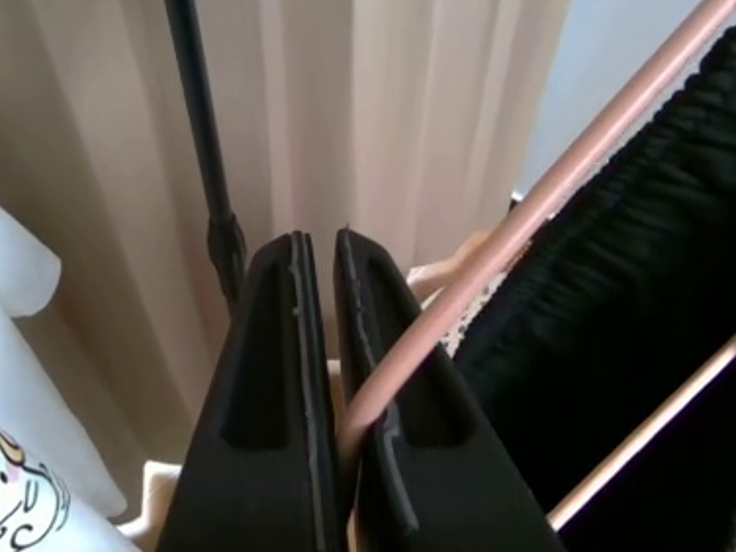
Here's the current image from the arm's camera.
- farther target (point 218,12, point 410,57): Point 410,57
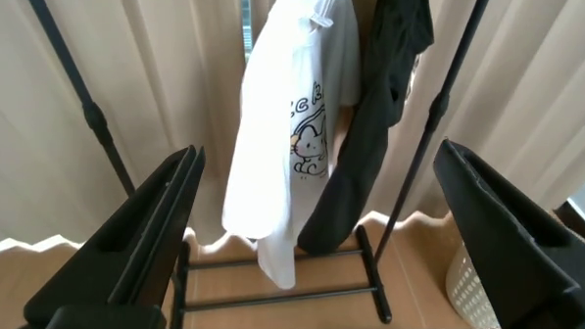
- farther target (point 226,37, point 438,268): Point 438,268
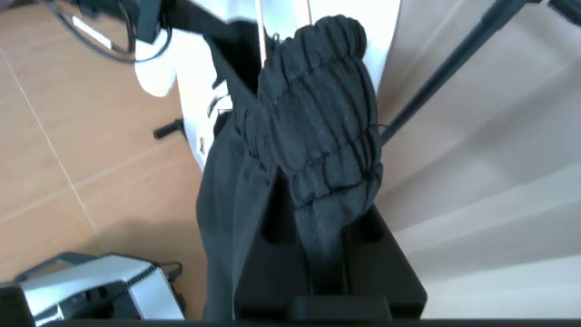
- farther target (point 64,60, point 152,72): Point 64,60
